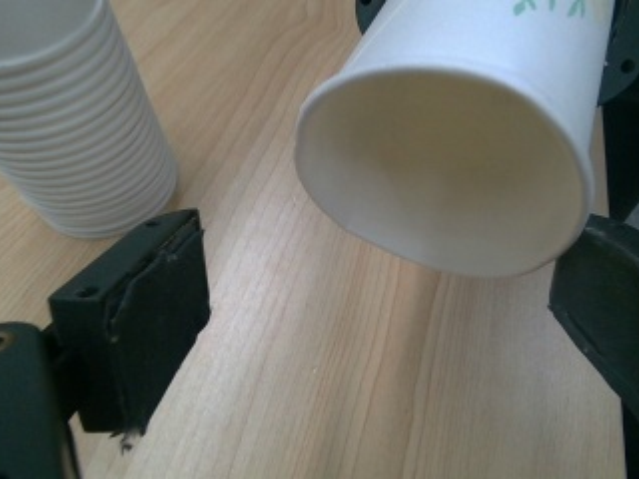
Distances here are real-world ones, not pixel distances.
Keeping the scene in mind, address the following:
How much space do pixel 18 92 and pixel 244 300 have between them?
117 mm

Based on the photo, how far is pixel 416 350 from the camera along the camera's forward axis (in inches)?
7.67

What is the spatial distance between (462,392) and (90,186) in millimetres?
186

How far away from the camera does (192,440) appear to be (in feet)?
0.58

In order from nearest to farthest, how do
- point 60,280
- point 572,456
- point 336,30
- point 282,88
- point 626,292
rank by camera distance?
1. point 626,292
2. point 572,456
3. point 60,280
4. point 282,88
5. point 336,30

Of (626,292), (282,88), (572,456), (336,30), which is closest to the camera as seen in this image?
(626,292)

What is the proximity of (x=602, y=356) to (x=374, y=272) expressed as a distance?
13.8cm

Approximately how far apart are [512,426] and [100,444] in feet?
0.55

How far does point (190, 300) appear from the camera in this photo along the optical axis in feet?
0.31

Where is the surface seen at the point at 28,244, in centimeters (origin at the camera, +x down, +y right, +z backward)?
(0.2, -14.4, -22.6)

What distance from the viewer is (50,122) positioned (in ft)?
0.55

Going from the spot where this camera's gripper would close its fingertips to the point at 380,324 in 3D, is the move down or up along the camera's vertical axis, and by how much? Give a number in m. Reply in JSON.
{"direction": "down", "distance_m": 0.038}

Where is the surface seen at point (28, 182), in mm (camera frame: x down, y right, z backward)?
(-24, -123, -193)

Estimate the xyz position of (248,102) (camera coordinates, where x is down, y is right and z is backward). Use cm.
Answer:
(-8.8, -4.5, -28.2)

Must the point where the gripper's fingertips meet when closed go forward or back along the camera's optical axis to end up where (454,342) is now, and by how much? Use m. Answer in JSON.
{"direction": "forward", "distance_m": 0.086}

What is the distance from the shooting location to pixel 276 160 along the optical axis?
25.6cm

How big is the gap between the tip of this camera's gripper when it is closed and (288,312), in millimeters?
106

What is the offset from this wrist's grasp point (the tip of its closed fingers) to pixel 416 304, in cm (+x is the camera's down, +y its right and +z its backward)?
(2.9, 2.8, -9.6)

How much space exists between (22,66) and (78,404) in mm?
127

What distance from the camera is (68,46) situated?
156 mm

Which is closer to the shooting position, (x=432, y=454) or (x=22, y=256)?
(x=432, y=454)

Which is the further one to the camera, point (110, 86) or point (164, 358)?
point (110, 86)

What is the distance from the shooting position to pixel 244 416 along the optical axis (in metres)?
0.18

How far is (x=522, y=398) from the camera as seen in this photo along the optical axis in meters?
0.18

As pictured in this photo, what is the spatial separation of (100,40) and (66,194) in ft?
0.23

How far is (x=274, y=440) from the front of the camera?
6.93 inches
